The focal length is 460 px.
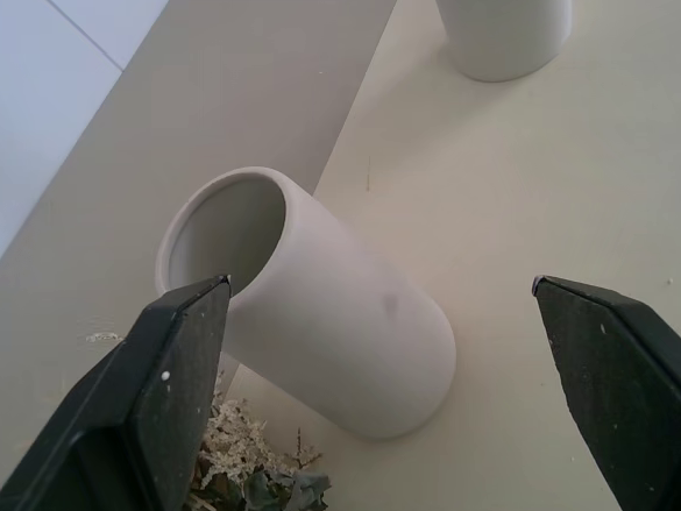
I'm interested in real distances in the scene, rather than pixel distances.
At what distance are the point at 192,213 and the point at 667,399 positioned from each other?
16.3 cm

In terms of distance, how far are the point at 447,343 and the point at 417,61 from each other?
10.26 inches

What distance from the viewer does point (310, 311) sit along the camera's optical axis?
167 millimetres

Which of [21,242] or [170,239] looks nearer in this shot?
[170,239]

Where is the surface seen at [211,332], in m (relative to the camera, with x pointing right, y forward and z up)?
(-0.026, 0.091, -0.015)

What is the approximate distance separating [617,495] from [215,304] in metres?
0.080

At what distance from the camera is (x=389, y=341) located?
0.202 meters

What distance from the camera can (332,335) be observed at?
178 millimetres

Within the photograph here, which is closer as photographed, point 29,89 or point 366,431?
point 366,431

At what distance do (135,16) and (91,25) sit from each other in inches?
2.59

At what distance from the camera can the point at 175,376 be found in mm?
70

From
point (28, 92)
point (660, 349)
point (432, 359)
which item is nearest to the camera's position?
point (660, 349)

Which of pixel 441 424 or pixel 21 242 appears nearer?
pixel 441 424

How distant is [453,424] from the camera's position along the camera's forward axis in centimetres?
23.4

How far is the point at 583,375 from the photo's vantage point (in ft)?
0.280

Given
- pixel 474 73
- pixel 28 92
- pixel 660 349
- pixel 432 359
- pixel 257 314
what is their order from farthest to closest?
pixel 28 92
pixel 474 73
pixel 432 359
pixel 257 314
pixel 660 349

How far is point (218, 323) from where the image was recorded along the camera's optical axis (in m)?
0.097

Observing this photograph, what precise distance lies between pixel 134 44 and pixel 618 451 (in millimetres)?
762

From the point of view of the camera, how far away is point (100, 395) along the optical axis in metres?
0.061

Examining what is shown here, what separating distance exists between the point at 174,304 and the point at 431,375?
6.99 inches

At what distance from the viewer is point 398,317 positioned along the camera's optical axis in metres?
0.207

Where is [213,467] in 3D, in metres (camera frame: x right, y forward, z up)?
(-0.053, 0.188, -0.088)

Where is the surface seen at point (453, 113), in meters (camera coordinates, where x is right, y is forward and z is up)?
(0.085, 0.347, 0.107)
